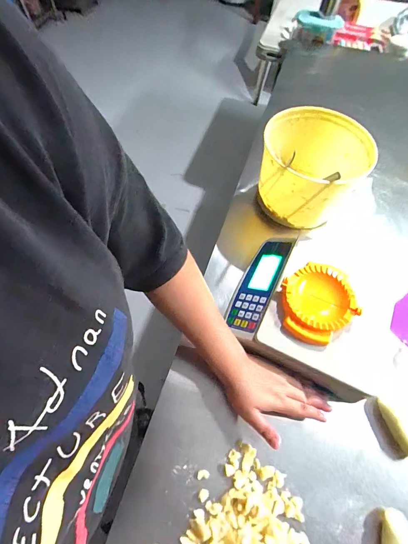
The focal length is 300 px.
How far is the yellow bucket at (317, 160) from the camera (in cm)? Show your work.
Opposite edges: (310, 105), (310, 229)
Actual span ≈ 23.8 cm
Apparent span = 229 − 105 = 124 px
Distance = focal length × actual span / apparent span = 300 × 23.8 / 124 = 57.6 cm
